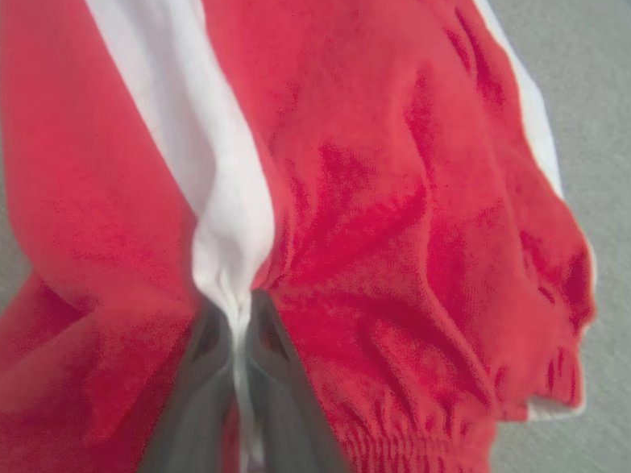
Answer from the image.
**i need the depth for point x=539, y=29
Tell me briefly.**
Roughly 20 cm from the viewpoint.

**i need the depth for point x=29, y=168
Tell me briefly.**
Roughly 9 cm from the viewpoint.

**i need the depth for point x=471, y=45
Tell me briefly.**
Roughly 15 cm from the viewpoint.

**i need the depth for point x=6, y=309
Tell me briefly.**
Roughly 8 cm from the viewpoint.

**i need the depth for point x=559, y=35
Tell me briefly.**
Roughly 21 cm from the viewpoint.

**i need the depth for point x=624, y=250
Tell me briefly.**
Roughly 18 cm from the viewpoint.

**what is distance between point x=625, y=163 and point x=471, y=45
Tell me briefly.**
Best guess: 11 cm.

